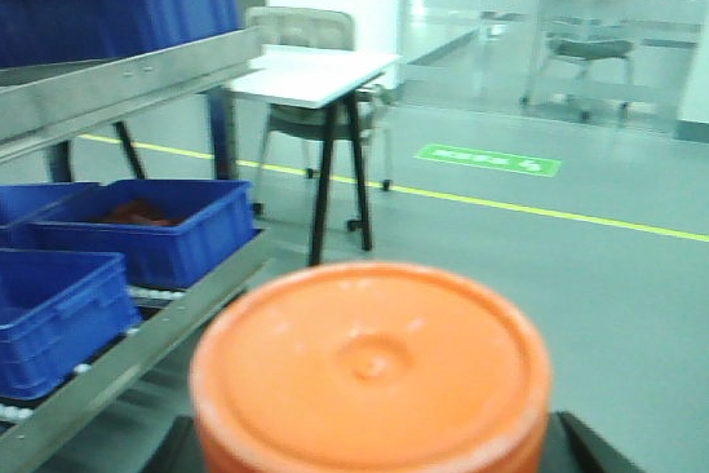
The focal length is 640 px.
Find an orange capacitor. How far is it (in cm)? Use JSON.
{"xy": [372, 434], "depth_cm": 7.4}
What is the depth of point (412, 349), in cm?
8.5
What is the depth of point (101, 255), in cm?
121.9
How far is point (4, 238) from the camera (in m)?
1.35
